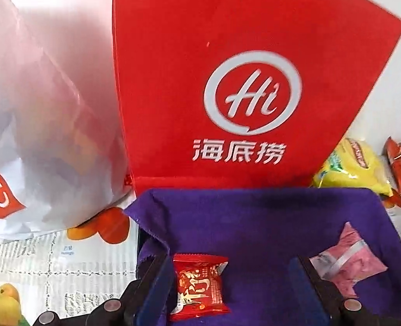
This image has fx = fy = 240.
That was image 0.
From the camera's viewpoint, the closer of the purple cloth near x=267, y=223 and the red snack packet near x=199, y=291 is the red snack packet.
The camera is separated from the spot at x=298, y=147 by 0.237 meters.
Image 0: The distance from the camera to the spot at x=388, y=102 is 0.332 meters.
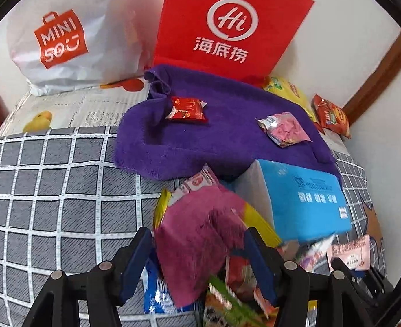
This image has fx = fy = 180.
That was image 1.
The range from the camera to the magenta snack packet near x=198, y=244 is 0.117 meters.
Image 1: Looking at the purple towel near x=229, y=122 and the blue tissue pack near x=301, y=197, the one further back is the purple towel.
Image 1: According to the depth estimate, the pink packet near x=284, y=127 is 0.263 meters from the camera.
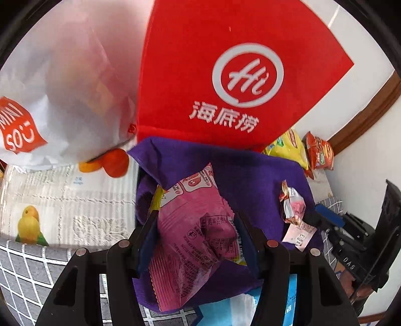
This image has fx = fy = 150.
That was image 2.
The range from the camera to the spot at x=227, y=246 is 0.099 meters.
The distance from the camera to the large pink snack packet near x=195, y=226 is 0.095 meters.
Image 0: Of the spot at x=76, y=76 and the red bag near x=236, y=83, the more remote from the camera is the spot at x=76, y=76.
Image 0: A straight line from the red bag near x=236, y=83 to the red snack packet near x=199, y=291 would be 0.182 meters long.
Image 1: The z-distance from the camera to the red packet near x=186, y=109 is 0.234 meters.
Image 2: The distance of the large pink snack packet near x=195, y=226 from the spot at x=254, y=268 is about 0.046 meters.
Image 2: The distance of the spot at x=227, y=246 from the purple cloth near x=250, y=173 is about 0.192 meters.
